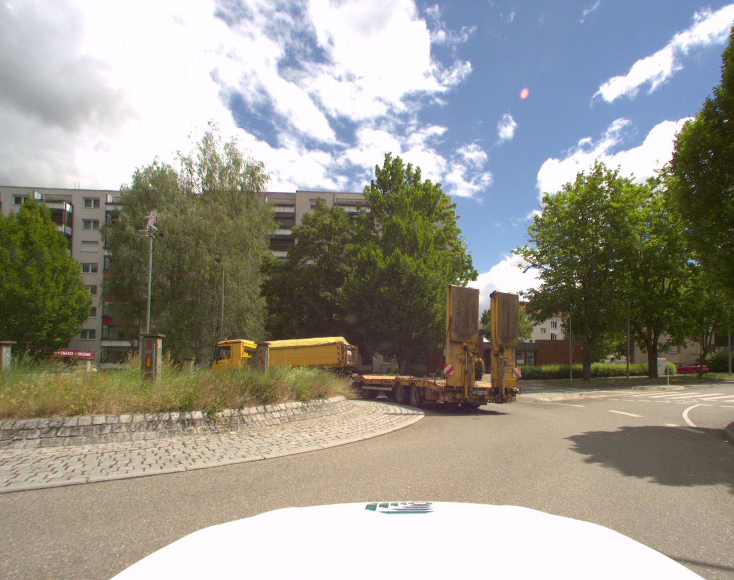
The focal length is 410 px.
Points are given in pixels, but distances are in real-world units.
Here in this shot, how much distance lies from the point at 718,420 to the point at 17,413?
49.7ft

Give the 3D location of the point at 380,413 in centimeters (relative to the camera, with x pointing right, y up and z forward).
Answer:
(37, -310, 1013)

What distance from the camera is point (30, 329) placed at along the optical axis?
2249 cm

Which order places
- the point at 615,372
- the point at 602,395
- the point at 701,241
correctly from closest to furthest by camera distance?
the point at 701,241 < the point at 602,395 < the point at 615,372

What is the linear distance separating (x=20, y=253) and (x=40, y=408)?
1982 centimetres

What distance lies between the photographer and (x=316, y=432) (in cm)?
743

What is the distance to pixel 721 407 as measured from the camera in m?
12.6

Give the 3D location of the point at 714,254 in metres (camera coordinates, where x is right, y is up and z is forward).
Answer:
(7.73, 0.77, 8.82)

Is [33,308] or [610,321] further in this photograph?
[610,321]

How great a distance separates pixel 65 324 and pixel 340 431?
854 inches

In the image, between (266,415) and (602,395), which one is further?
(602,395)

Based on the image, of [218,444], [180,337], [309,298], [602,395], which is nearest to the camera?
[218,444]

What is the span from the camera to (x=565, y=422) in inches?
374

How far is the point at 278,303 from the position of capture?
95.2 ft

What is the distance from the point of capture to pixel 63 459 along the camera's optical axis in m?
5.47

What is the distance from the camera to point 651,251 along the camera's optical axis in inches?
1041

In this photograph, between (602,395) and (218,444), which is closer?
(218,444)

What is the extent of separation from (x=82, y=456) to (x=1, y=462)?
32.9 inches

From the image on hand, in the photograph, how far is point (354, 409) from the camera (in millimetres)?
10809

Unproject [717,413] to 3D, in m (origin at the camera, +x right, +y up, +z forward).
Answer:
(10.37, -3.56, 11.12)

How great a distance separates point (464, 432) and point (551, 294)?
915 inches

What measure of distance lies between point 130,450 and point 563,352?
43.4 meters

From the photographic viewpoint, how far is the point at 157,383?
8.78 meters
